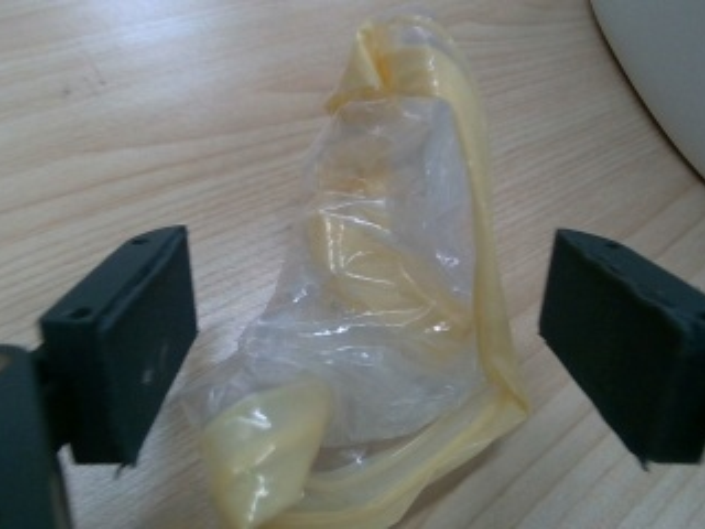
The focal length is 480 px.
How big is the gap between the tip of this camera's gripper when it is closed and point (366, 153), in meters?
0.043

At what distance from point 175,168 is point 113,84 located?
39mm

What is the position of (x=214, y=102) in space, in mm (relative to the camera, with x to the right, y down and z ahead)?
(-45, -52, 153)

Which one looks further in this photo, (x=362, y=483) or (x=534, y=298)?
(x=534, y=298)

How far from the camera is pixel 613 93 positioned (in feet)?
0.614

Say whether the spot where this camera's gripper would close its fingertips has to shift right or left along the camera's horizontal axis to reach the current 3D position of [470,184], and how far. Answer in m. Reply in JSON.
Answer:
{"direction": "right", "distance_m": 0.025}

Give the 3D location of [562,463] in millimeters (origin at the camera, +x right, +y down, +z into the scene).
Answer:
(52, 49, 119)

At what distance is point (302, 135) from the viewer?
0.501 feet

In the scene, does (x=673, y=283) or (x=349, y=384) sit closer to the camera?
(x=673, y=283)

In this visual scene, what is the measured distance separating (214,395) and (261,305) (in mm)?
28

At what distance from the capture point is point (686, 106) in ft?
0.559

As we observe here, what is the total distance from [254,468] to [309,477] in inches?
0.54

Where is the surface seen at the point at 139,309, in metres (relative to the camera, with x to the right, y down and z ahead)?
(-0.034, 0.007, 0.075)

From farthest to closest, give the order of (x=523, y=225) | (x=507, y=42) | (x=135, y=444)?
(x=507, y=42) > (x=523, y=225) > (x=135, y=444)

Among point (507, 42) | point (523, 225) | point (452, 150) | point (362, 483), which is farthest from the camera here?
point (507, 42)

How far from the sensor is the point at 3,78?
14.4cm

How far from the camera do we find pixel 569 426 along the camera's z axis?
0.406 ft

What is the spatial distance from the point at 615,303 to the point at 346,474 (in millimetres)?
59

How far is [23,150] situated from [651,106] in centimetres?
21.4

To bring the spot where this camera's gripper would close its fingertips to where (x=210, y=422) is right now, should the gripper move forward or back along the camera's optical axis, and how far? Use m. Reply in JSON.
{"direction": "back", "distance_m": 0.021}

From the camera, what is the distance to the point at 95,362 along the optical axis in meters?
0.066

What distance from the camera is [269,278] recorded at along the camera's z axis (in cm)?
12.4

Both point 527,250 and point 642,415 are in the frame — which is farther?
point 527,250

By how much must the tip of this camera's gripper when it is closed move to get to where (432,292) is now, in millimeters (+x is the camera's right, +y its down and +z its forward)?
(13, -1, 4)

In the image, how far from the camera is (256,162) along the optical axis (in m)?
0.145

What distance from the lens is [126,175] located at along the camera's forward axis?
135mm

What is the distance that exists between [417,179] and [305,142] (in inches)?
1.68
